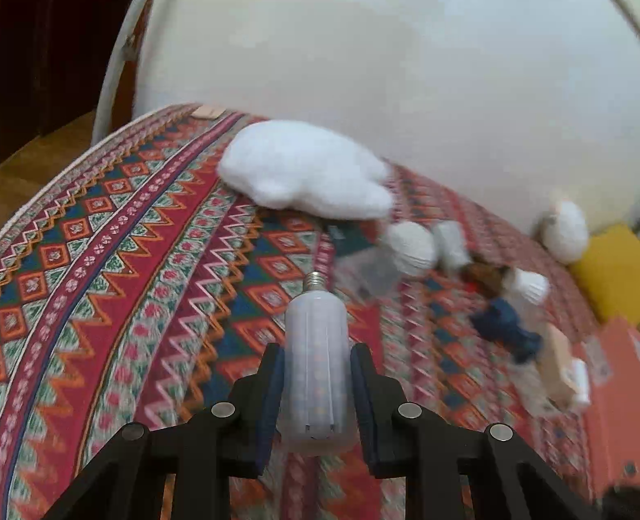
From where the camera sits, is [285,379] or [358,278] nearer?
[285,379]

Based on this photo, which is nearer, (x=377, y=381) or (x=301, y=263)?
(x=377, y=381)

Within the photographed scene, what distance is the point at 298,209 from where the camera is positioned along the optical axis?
26.3 cm

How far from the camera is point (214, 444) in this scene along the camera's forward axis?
0.052m

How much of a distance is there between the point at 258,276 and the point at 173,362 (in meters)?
0.098

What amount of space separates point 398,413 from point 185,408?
0.422 ft

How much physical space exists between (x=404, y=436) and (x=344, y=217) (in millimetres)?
230

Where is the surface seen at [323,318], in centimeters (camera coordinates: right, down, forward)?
(0.2, 2.8, 11.8)

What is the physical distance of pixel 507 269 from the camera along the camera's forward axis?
31.2 cm

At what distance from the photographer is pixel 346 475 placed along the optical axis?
12.1cm

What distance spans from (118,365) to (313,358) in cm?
13.6

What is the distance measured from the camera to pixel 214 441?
0.053 meters

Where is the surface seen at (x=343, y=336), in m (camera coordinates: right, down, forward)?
(0.011, 0.036, 0.116)

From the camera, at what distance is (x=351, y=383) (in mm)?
100

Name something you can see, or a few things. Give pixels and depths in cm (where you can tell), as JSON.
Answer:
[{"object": "light bulb", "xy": [315, 363], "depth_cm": 10.2}, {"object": "white pillow", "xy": [304, 175]}, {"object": "patterned cloth", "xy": [117, 281]}]

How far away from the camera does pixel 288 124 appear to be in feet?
0.804

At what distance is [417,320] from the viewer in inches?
9.13

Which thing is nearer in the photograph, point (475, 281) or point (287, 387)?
point (287, 387)
